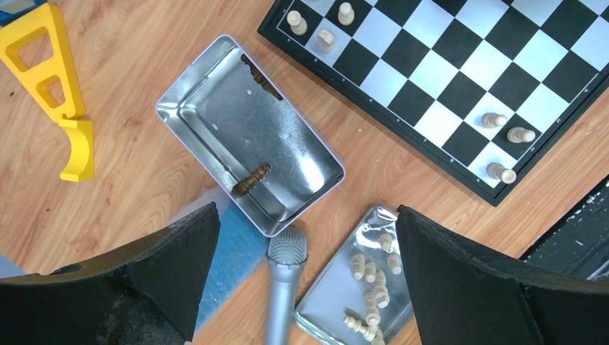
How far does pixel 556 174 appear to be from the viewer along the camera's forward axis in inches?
13.20

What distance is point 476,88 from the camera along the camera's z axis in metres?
0.31

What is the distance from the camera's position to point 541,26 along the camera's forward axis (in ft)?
0.96

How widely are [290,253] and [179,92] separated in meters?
0.22

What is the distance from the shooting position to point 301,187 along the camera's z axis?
1.227ft

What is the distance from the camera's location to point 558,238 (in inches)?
13.68

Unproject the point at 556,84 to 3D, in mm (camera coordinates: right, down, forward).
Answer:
(242, -89, 301)

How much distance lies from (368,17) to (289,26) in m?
0.08

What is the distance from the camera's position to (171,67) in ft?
1.20

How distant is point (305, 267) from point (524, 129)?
28.4 cm

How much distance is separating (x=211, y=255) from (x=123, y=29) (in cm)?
35.5

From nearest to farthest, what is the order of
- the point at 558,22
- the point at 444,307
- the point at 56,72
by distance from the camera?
the point at 444,307
the point at 558,22
the point at 56,72

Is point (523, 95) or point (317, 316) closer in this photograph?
point (523, 95)

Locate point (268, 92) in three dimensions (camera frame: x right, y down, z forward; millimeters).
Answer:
(-47, -94, 351)

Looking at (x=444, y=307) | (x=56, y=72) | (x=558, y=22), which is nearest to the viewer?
(x=444, y=307)

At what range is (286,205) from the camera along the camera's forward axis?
0.38 meters

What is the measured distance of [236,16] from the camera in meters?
0.35

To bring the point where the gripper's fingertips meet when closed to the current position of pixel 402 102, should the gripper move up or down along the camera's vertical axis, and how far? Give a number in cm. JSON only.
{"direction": "up", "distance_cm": 9.3}

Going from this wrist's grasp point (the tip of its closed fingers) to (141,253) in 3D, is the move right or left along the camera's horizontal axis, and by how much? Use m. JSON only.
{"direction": "left", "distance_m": 0.046}

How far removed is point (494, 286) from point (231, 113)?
0.34 m

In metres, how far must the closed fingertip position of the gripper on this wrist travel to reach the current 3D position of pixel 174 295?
0.07

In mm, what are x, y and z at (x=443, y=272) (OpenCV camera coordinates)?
(42, 31, 98)

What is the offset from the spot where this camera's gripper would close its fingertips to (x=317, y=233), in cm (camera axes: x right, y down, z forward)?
(1.0, 5.3, 23.3)

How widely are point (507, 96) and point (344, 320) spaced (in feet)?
1.02

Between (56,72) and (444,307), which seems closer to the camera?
(444,307)

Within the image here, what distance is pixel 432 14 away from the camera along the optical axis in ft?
0.99

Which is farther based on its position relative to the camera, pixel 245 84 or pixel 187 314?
pixel 245 84
